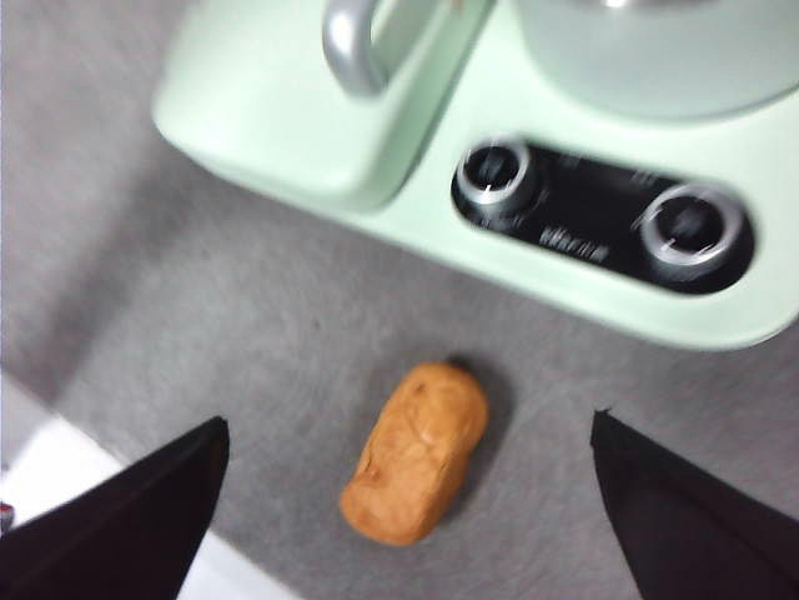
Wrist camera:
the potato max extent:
9.1 cm.
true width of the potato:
5.3 cm.
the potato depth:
26.4 cm.
